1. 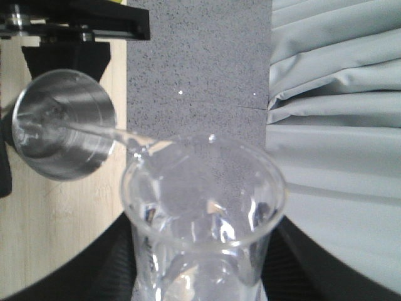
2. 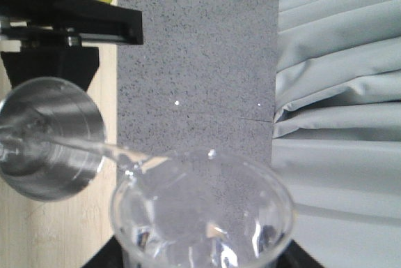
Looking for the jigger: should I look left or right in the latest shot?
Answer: Left
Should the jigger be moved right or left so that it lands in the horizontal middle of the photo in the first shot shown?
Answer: Right
